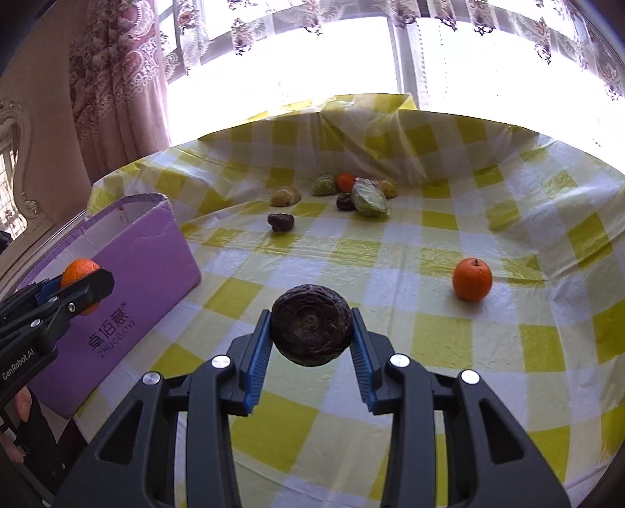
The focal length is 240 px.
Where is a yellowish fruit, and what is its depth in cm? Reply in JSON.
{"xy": [286, 195], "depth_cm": 45.5}
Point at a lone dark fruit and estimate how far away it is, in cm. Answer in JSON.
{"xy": [280, 221], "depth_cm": 36.3}
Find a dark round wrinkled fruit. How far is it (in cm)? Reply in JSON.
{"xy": [311, 327], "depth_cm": 10.4}
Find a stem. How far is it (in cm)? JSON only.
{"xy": [476, 262], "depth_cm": 19.8}
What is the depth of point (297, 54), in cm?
42.1
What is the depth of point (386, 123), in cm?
39.4
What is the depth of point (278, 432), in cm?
14.0
